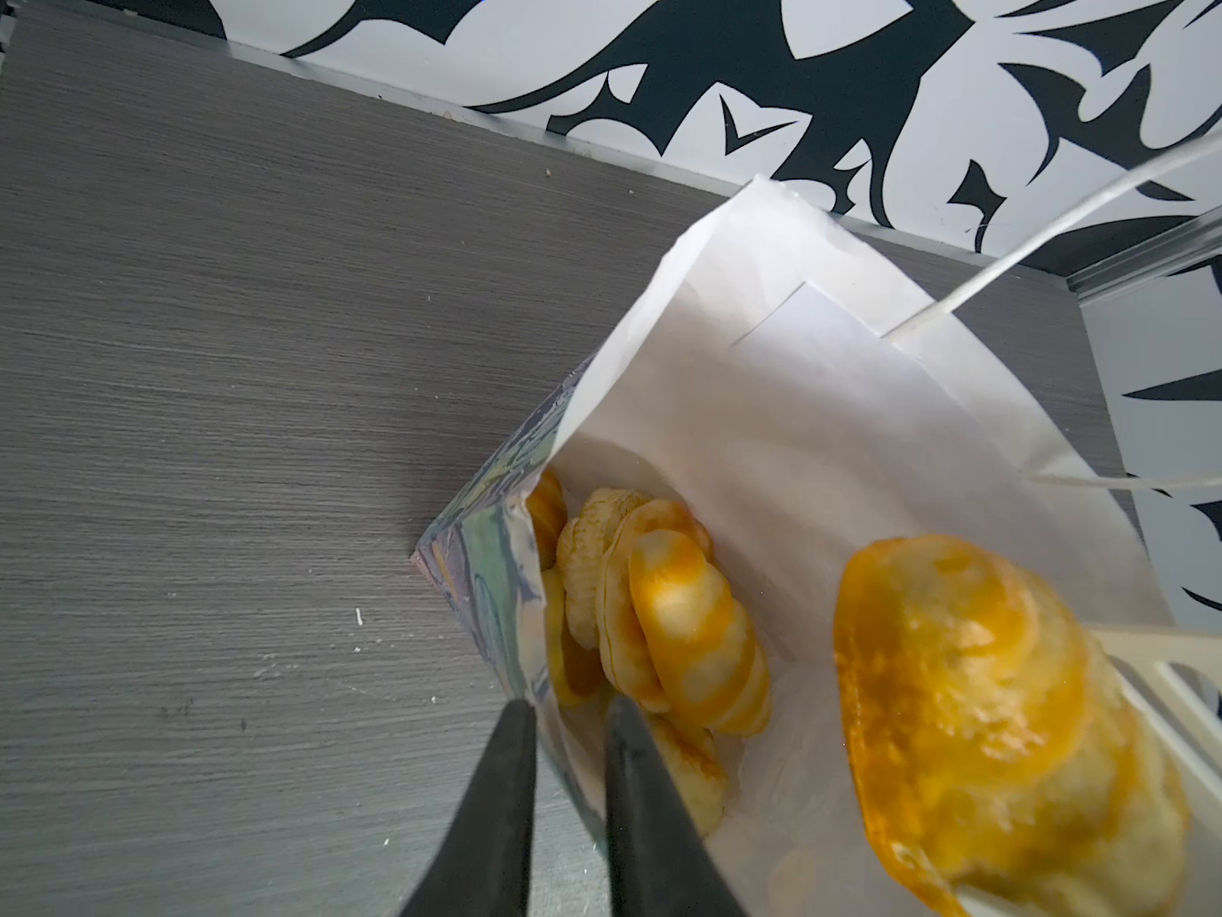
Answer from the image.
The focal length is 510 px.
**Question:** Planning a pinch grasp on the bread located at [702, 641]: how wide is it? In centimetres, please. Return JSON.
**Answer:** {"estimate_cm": 4.5}

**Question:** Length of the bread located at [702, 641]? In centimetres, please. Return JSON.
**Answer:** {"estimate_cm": 8.9}

